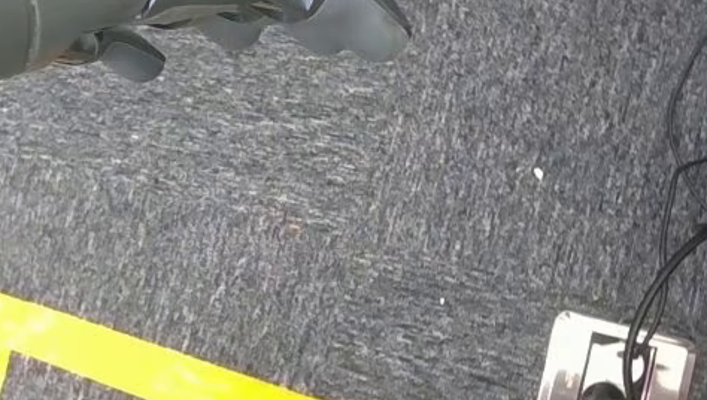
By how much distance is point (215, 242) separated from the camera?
68.0 centimetres

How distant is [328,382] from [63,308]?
31.4 centimetres

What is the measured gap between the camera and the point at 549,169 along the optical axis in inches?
26.03

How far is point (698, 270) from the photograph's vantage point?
0.631 metres

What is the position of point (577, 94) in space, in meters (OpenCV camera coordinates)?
(0.213, -0.101, 0.673)

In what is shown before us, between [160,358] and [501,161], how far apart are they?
40.6 cm

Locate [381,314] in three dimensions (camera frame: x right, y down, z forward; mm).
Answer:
(25, 114, 647)

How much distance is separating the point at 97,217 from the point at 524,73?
0.481 metres

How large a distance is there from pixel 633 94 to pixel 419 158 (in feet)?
0.677

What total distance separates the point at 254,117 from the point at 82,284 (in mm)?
271

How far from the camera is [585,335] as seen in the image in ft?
2.055

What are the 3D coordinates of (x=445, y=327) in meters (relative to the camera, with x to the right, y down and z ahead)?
(0.086, 0.124, 0.639)

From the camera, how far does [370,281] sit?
0.655 meters

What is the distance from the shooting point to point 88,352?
0.674 meters

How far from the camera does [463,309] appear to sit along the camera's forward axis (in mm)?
641

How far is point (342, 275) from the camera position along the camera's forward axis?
2.160 ft

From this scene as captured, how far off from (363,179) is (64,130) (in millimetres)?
362

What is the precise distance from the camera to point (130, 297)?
0.679m
